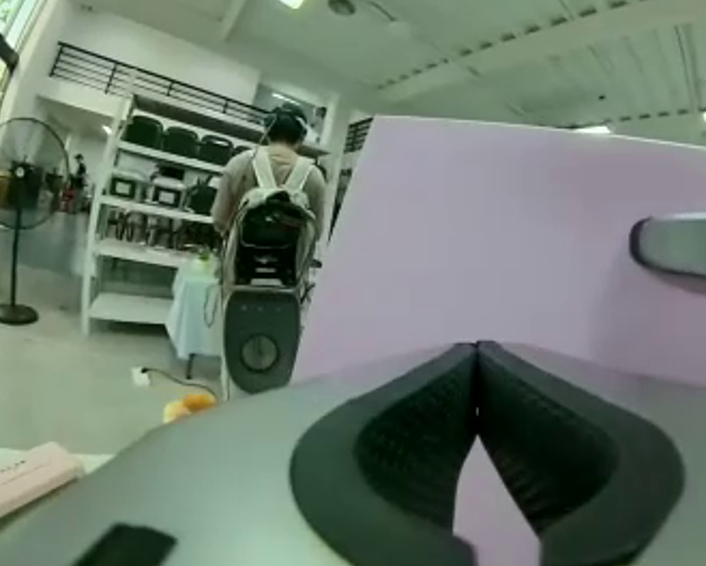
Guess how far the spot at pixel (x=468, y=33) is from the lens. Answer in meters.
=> That's 2.03 m.
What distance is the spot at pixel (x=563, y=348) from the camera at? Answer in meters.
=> 0.13 m or so.
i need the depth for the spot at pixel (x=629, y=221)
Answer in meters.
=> Close to 0.11 m.
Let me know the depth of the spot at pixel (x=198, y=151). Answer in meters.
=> Roughly 2.62 m.
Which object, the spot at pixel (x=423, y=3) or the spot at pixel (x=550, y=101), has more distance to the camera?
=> The spot at pixel (x=550, y=101) lies farther out.
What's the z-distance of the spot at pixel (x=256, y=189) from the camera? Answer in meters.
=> Roughly 1.28 m from the viewpoint.
